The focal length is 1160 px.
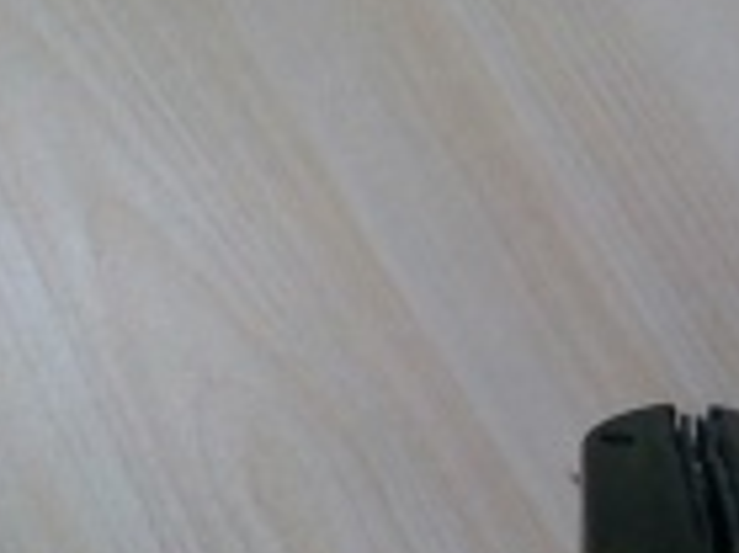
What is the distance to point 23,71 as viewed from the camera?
0.221 m

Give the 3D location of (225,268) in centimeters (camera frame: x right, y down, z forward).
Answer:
(-2.4, -0.1, 20.8)

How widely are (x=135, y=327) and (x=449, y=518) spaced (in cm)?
6.4

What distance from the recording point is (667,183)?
0.195 metres

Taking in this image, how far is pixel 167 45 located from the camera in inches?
8.54

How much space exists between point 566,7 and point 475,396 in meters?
0.069

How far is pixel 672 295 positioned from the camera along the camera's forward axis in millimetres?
192

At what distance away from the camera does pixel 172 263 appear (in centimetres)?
21.0

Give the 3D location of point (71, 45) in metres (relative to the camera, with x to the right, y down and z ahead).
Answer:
(-0.050, -0.040, 0.220)

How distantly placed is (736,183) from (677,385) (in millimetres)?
36

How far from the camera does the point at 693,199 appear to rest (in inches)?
7.63

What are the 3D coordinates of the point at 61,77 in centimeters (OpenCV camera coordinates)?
(-5.2, -3.4, 22.0)

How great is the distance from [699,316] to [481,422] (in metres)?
0.041

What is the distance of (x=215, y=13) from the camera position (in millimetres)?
216

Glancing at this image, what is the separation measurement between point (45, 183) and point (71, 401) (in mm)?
38

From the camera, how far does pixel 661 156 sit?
0.643 ft

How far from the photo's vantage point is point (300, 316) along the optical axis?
204mm

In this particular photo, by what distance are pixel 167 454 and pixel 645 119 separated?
0.329 ft
